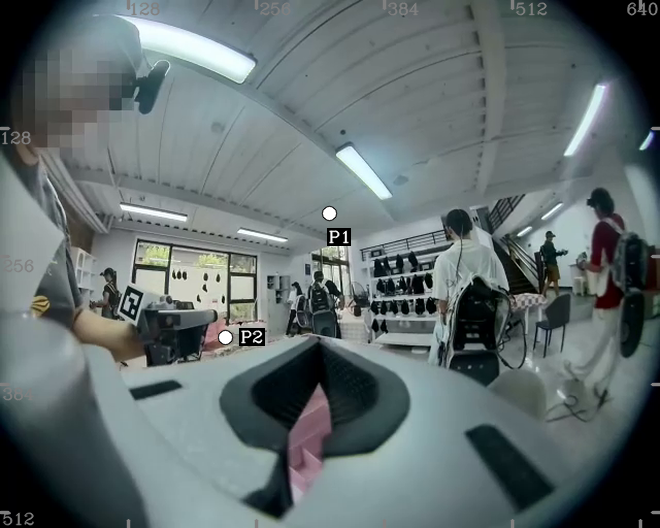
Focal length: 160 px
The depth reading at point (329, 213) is 3.3 meters.
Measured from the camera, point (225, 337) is 2.7 meters away.
